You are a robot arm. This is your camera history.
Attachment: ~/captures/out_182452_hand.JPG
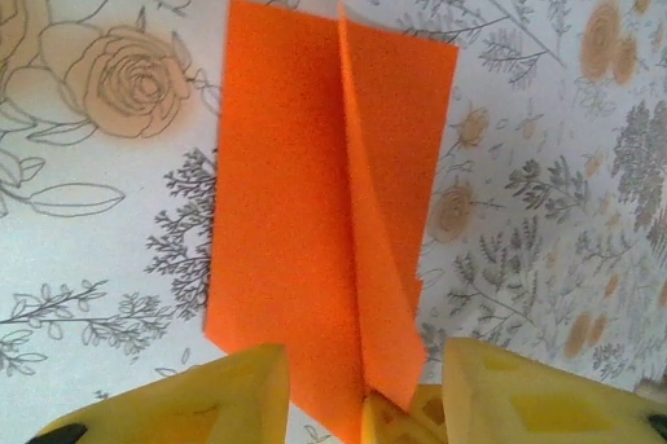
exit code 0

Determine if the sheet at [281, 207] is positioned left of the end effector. yes
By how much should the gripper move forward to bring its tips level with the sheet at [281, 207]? about 2.8 inches
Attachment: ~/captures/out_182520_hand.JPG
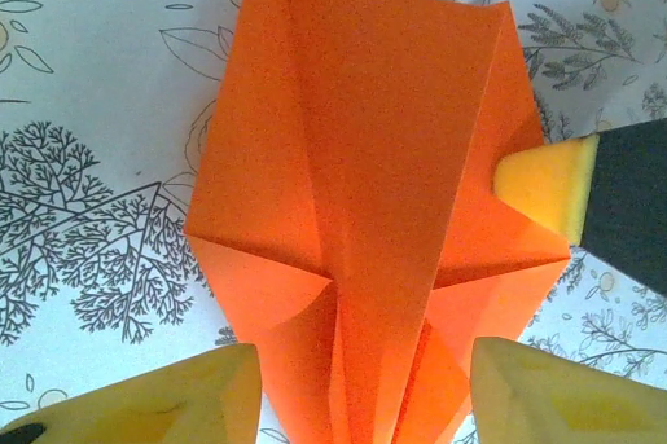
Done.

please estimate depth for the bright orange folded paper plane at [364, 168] about 5.9 inches
